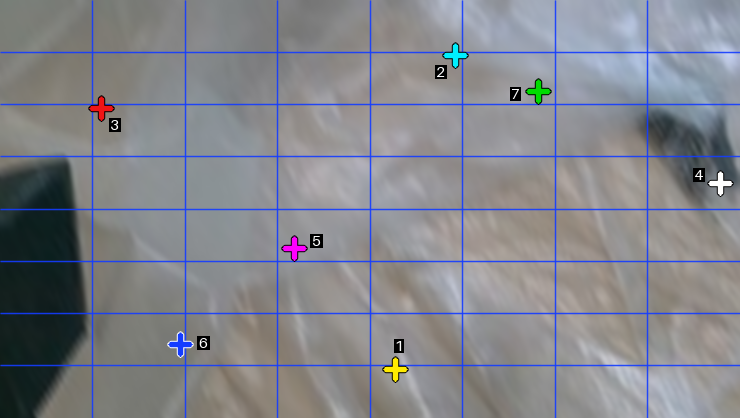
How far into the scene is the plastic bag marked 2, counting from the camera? approx. 158 mm
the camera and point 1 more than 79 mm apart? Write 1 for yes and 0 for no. 1
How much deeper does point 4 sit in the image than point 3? approx. 21 mm
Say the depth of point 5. approx. 137 mm
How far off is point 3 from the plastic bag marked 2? approx. 70 mm
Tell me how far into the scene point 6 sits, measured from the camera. approx. 128 mm
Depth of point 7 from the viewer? approx. 160 mm
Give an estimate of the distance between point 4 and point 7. approx. 42 mm
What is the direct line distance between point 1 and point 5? approx. 27 mm
